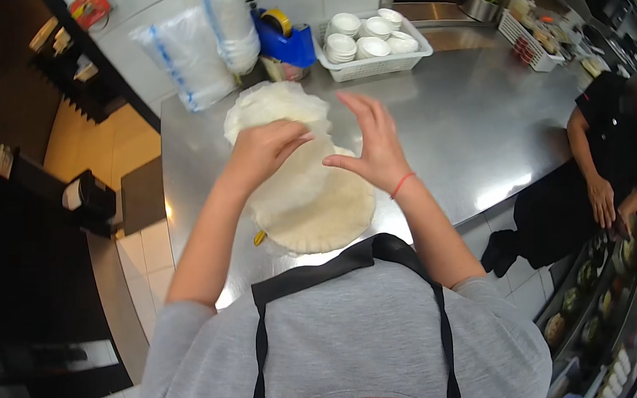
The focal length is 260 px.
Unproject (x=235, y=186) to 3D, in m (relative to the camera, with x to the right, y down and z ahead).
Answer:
(-0.099, -0.015, 0.300)

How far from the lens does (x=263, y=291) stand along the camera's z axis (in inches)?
9.85

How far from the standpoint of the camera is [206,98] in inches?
24.84

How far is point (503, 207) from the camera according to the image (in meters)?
1.208

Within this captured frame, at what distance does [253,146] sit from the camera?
291mm

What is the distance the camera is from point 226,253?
325 mm

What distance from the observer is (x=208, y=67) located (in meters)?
0.540

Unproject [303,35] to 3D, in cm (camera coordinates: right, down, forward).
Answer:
(-2.9, -36.8, 49.8)

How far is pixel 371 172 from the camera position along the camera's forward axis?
0.325 meters

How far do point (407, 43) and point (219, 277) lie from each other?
70.1cm

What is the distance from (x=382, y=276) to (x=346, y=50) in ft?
1.848

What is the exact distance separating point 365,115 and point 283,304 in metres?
0.231

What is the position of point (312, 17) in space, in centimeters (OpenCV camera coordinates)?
(-1.1, -51.7, 60.8)

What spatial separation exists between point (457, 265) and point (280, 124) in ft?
0.962

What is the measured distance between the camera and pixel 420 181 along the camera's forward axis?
0.326 m

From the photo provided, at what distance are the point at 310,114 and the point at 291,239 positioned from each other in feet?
0.803

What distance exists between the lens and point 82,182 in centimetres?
113.9

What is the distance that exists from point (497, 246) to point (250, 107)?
1.695 meters
